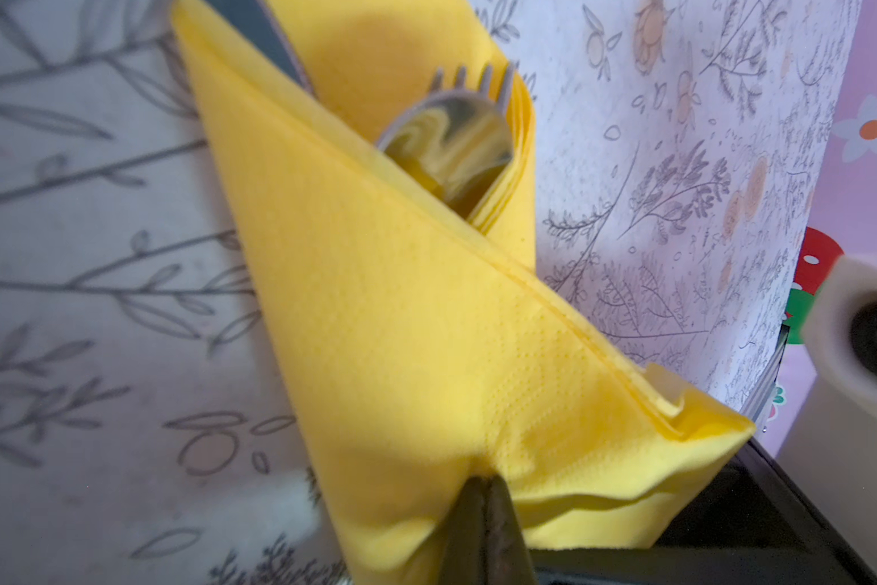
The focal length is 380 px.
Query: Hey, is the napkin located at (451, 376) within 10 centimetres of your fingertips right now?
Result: yes
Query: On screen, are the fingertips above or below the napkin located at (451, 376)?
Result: below
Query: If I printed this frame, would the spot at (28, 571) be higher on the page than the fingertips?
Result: no
